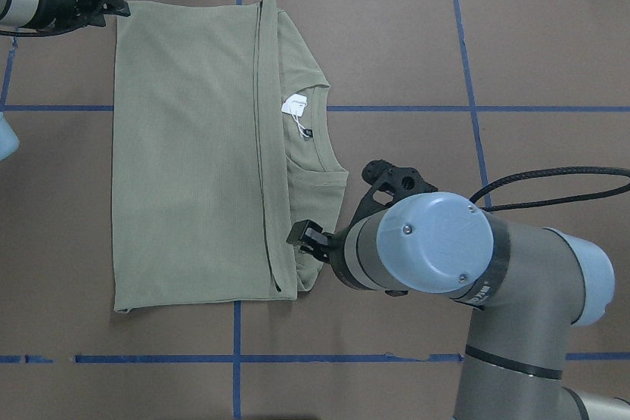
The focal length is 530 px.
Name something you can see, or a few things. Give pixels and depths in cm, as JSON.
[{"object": "white paper price tag", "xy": [295, 105], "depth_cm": 89.7}]
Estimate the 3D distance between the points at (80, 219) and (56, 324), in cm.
15.8
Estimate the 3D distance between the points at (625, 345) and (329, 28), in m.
0.680
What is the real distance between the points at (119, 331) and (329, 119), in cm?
47.2
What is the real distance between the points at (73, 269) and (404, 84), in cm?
62.6
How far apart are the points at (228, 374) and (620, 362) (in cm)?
56.4
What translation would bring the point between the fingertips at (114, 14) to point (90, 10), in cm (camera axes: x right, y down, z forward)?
-0.6, 2.4, -10.2
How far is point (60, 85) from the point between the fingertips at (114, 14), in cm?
17.9
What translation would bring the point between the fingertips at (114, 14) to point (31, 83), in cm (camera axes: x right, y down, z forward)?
-16.9, 8.8, 10.0
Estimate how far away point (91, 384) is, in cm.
74.1
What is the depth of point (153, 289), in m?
0.769
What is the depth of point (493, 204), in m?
0.845
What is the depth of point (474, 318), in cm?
45.5
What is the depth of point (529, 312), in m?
0.418
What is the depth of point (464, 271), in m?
0.391
